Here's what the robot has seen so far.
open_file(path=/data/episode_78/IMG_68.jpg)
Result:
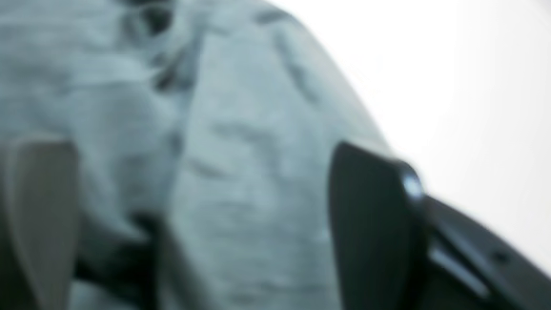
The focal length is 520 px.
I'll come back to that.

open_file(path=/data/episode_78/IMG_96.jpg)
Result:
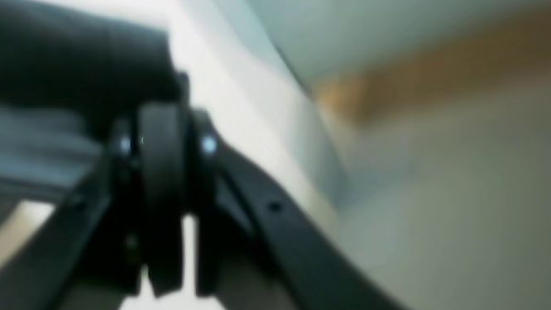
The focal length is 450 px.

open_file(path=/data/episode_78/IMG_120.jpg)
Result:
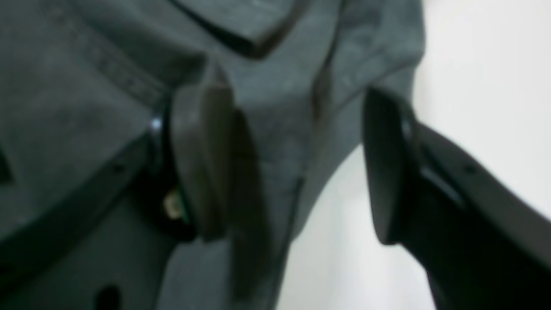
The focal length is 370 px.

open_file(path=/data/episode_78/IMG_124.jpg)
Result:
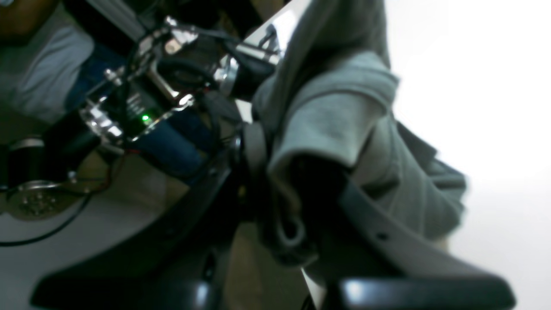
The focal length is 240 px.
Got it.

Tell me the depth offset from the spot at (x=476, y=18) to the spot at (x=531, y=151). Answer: -3.4 inches.
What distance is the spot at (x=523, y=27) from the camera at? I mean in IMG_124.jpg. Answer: 10.8 inches.
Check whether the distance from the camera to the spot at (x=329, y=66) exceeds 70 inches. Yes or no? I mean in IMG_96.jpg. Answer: No.
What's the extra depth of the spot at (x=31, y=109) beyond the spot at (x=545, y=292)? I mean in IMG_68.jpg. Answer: 4.9 inches.
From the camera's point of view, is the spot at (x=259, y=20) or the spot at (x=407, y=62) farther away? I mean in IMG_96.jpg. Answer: The spot at (x=407, y=62).
